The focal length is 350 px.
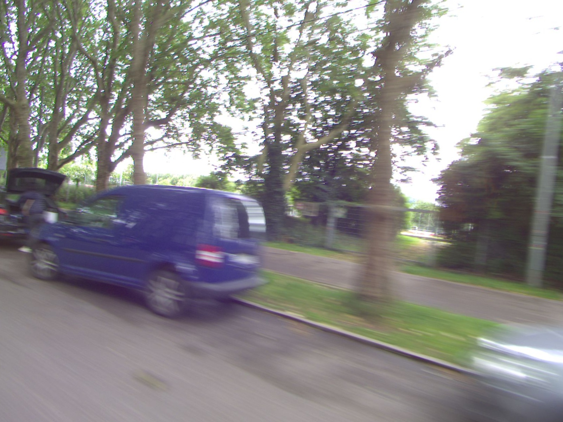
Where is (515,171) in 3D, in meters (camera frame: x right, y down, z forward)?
(7.57, -1.21, 11.10)

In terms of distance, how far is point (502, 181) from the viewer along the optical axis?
12673 millimetres

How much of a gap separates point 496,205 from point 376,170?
8.43 meters

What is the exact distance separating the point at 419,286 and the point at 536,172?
735 centimetres

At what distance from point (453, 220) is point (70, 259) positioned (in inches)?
526

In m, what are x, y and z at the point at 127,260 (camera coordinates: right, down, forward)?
(-2.30, 0.71, 5.20)

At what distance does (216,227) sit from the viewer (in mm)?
4756

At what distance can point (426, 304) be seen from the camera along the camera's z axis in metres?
7.31

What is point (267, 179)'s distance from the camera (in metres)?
16.4

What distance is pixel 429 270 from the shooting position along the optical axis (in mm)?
12240

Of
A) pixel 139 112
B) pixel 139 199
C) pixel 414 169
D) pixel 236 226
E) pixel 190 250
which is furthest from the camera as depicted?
pixel 414 169

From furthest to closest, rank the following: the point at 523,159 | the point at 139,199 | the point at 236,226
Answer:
the point at 523,159
the point at 236,226
the point at 139,199

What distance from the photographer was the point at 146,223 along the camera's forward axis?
5.13 meters

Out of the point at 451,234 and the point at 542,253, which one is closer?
the point at 542,253

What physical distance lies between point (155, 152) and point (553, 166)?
2865 centimetres

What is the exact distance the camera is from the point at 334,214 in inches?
617

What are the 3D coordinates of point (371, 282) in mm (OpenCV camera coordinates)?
(1609, 1227, 6132)

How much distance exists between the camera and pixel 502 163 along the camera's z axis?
12.4 m

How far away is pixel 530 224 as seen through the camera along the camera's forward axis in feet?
38.5

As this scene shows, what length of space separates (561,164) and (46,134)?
38.2m

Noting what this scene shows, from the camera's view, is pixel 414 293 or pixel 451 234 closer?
pixel 414 293

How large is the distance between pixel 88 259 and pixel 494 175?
13243mm

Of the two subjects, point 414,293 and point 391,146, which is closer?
point 391,146
